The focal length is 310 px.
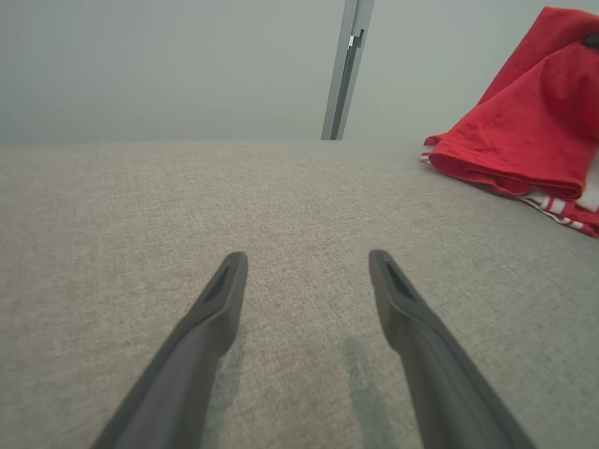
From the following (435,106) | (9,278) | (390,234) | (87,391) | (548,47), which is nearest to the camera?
(87,391)

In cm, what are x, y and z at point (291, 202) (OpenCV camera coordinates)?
(-0.6, -1.5, 21.5)

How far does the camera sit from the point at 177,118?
22.96 inches

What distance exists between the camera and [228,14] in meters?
0.54

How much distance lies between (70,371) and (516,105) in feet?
1.26

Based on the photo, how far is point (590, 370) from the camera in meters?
0.13

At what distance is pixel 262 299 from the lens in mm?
138

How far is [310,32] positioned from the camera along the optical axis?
0.61 metres

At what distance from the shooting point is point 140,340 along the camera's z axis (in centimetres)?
11.4

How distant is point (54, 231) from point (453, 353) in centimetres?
18.7

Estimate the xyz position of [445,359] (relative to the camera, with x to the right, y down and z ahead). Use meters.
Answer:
(0.031, 0.029, 0.061)

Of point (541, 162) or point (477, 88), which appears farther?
point (477, 88)

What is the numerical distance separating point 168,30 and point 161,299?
536 millimetres

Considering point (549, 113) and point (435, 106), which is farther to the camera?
point (435, 106)

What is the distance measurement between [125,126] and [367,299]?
567 millimetres

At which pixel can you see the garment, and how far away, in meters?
(544, 125), 0.280 meters

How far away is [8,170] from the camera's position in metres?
0.21

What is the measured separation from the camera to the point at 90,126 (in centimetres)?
52.6
